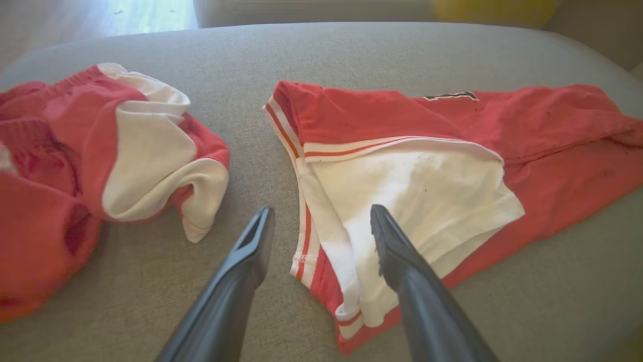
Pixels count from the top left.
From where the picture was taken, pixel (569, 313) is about 18.4 cm away.
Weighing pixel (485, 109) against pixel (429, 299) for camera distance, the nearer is pixel (429, 299).
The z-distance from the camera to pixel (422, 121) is 20.3 cm.
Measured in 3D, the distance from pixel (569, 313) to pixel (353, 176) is 20.5 cm.
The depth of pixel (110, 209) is 11.5 cm.
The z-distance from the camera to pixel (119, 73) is 18.4 cm.
